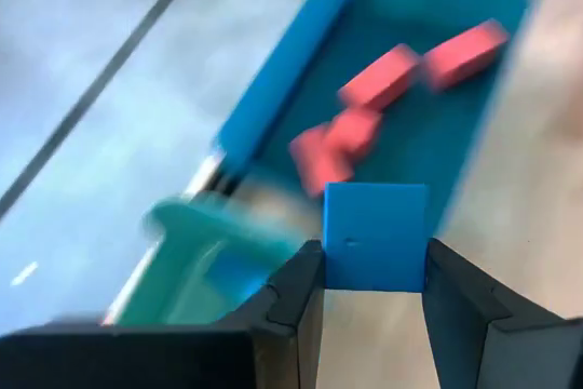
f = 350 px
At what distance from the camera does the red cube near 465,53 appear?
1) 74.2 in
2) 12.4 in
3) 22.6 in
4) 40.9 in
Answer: 2
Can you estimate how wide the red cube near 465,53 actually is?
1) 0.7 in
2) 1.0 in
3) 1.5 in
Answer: 3
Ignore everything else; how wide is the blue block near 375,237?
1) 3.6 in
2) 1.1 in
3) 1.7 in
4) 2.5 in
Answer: 2
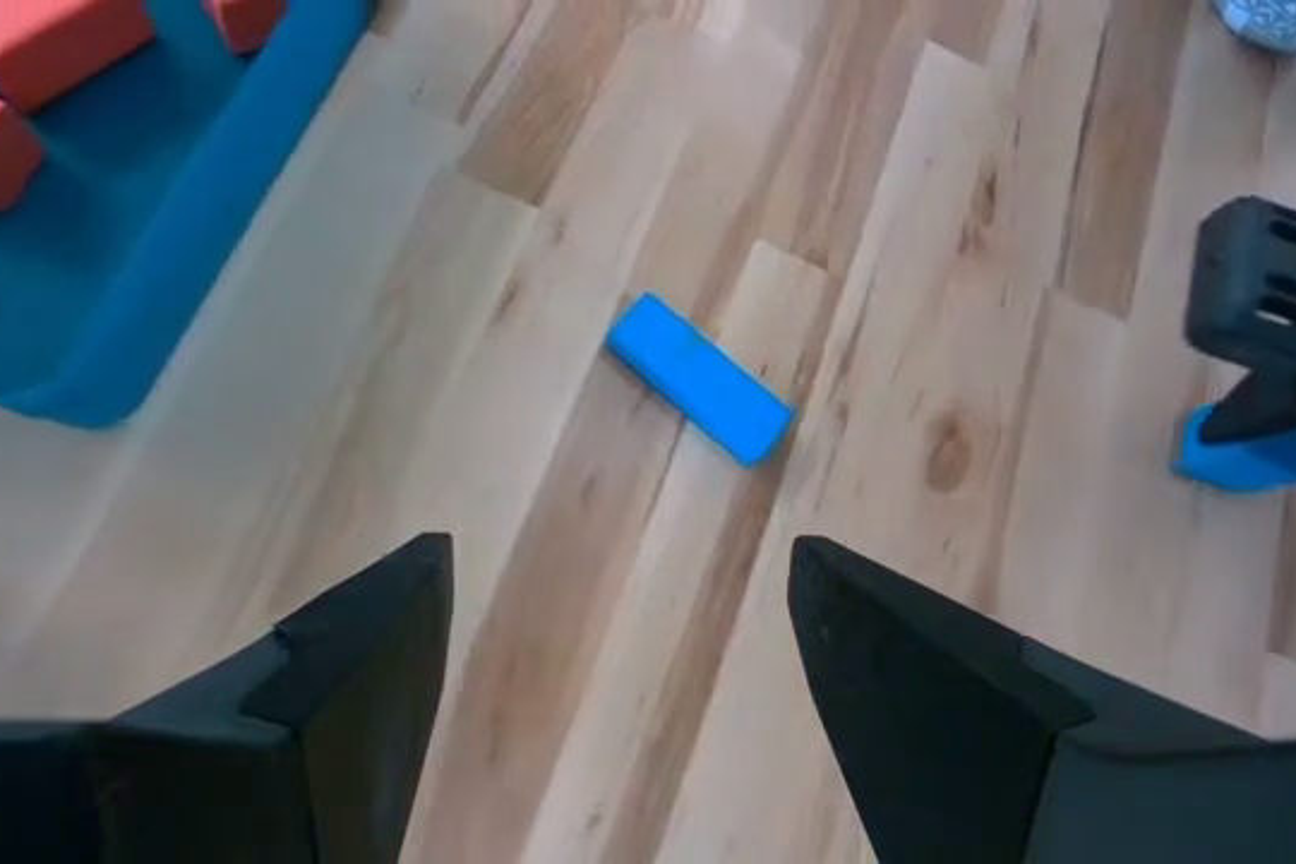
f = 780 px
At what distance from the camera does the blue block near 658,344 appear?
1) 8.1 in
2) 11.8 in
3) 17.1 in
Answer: 2
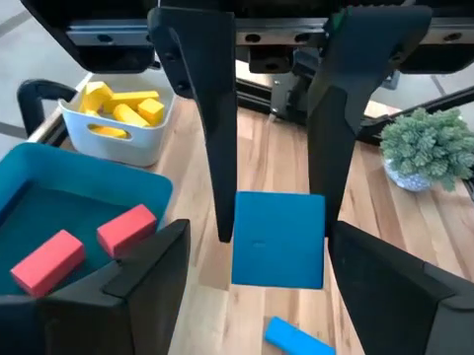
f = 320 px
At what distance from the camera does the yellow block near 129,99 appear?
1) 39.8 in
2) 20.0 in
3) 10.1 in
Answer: 2
